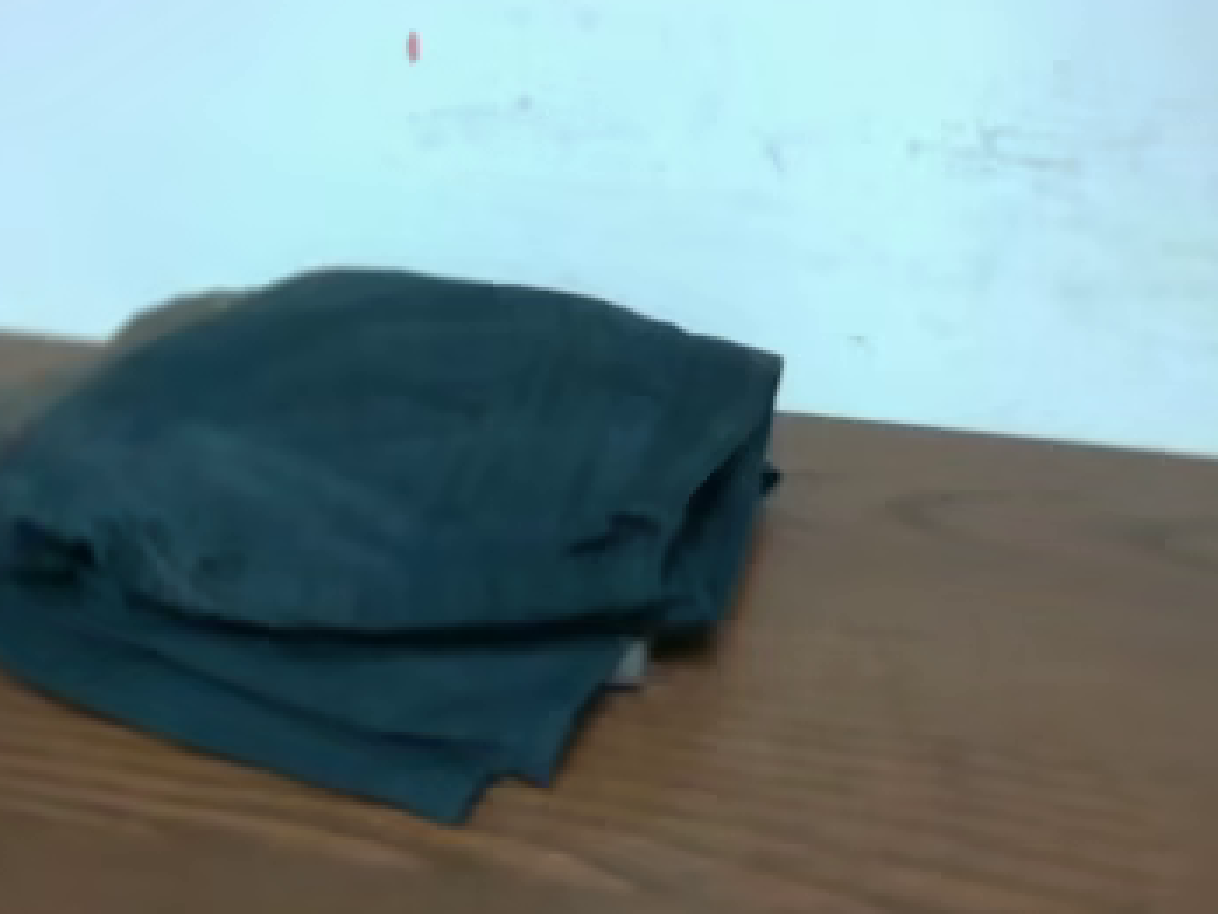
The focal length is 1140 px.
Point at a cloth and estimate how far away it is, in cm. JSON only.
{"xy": [334, 537], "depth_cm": 36.5}
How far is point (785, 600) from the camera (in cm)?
44.6
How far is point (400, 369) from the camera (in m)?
0.448
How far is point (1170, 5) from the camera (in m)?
0.486
